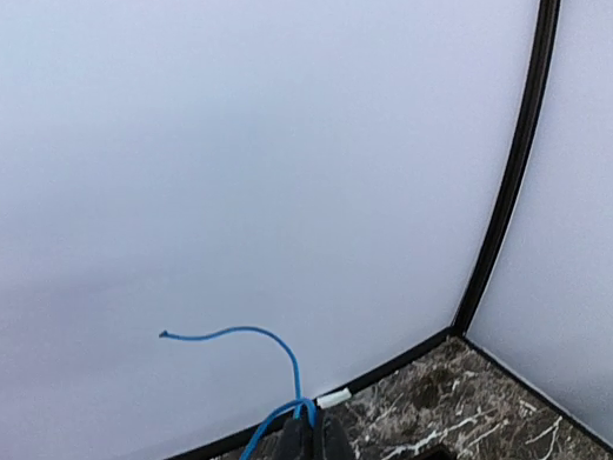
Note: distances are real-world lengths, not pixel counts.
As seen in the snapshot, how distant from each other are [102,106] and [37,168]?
0.075 metres

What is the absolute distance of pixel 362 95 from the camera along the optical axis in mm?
433

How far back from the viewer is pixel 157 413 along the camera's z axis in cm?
46.7

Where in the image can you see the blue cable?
[295, 368]

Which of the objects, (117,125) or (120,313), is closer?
(117,125)

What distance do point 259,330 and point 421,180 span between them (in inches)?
12.06

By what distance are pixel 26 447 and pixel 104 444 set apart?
0.107 meters

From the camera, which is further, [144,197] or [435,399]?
[435,399]

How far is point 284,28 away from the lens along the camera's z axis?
1.126ft

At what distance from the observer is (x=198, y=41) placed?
30.5 cm

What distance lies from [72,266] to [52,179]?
0.086 m

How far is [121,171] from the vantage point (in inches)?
12.54

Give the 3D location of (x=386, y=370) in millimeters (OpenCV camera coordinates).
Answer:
(153, 268, 732)

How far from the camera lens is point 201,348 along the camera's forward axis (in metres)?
0.462

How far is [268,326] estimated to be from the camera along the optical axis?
1.679ft

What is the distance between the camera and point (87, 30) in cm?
24.9

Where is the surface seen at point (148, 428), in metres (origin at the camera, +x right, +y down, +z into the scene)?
(-0.211, 0.268, 0.470)
